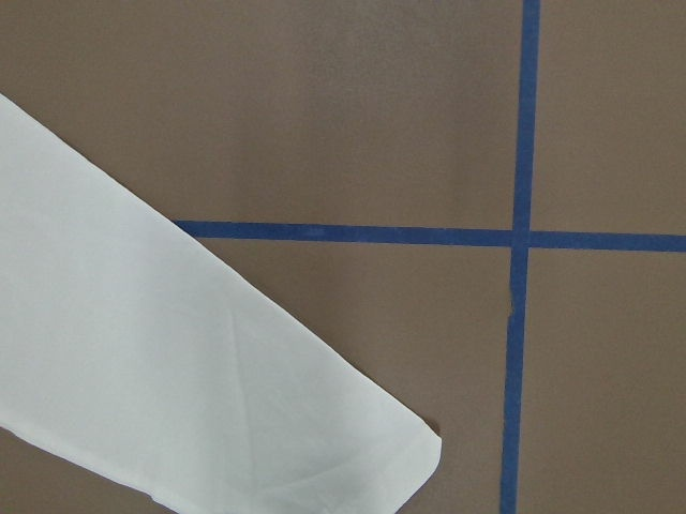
**Question:** Straight-line distance, the cuffs at (214, 384) to point (23, 283), in centimetres? Use a full sentence.
**Answer:** Between the cuffs at (214, 384) and point (23, 283), the distance is 13.6 cm.

**Question:** Straight-line distance, point (112, 471) to point (66, 189), in centimetres? Use a full sentence.
**Answer:** Between point (112, 471) and point (66, 189), the distance is 17.7 cm.

**Question:** Straight-line distance, point (434, 132) to point (42, 285), in centimetres? Use a full sentence.
**Answer:** Between point (434, 132) and point (42, 285), the distance is 25.7 cm.

**Question:** Straight-line distance, point (478, 70) to point (428, 343), in centimetres? Use a full sentence.
**Answer:** Between point (478, 70) and point (428, 343), the distance is 16.3 cm.

